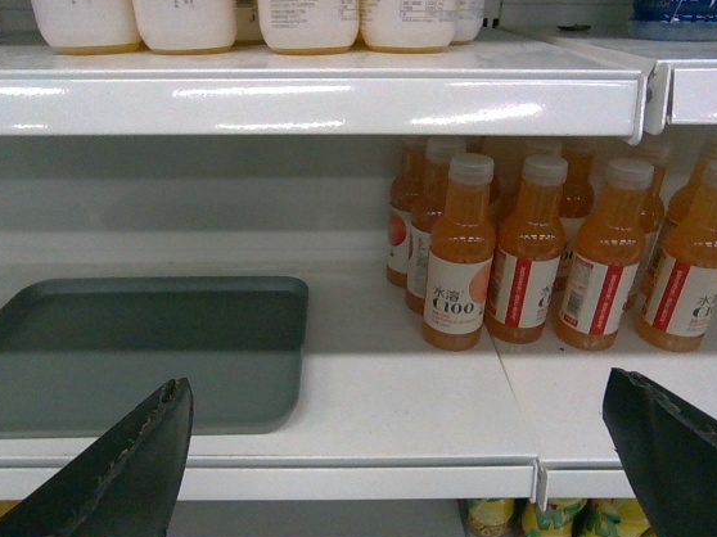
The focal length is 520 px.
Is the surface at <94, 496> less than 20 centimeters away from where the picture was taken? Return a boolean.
True

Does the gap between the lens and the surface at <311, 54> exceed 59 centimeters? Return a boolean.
False

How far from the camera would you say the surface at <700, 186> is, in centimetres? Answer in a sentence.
Looking through the camera, the surface at <700, 186> is about 48.7 centimeters away.

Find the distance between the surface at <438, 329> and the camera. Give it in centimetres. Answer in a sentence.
The distance between the camera and the surface at <438, 329> comes out to 53.4 centimeters.

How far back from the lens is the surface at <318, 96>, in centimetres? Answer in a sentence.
As far as I can tell, the surface at <318, 96> is 28.4 centimeters from the camera.

